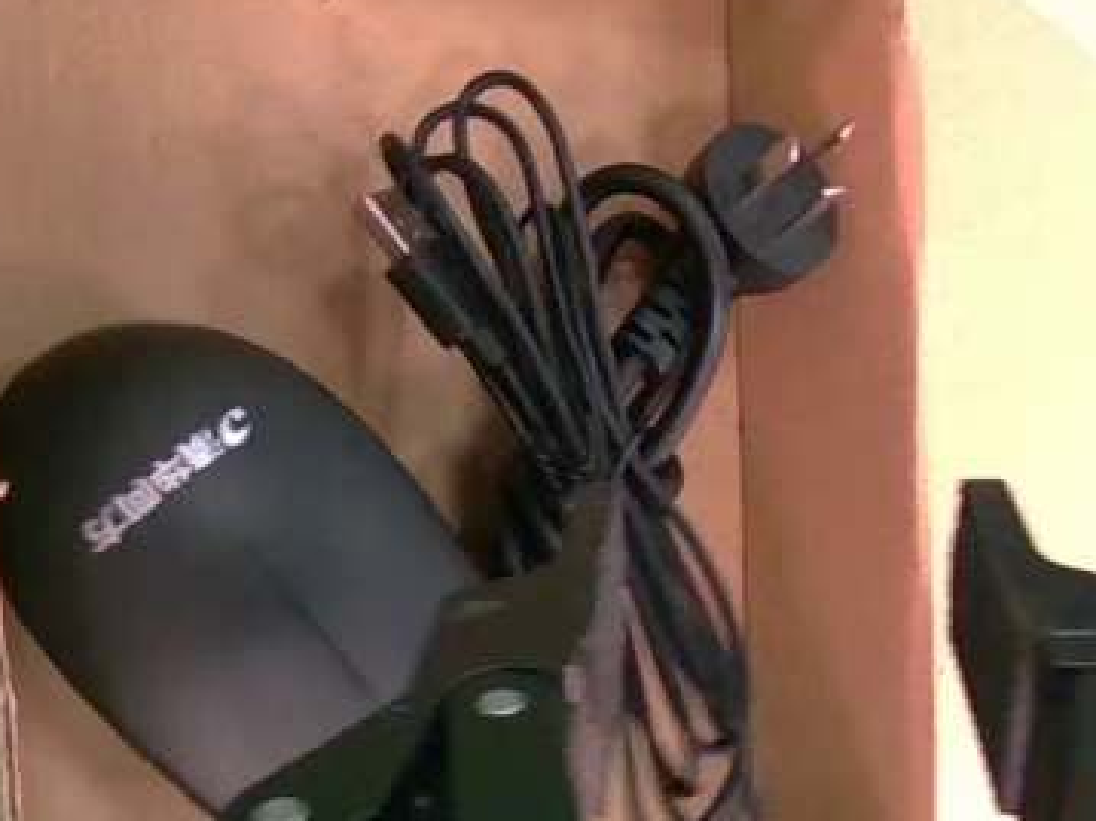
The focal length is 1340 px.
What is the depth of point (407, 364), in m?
0.25
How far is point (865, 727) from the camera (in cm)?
27.9
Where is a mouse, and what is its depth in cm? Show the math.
Position in the image: (236, 563)
Edges: (59, 665), (346, 410)
Apparent span = √((346 − 59)² + (665 − 410)²) = 384 px
True span ≈ 5.9 cm
Distance = focal length × true span ÷ apparent span = 1340 × 5.9 ÷ 384 = 20.6 cm
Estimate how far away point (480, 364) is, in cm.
24.3
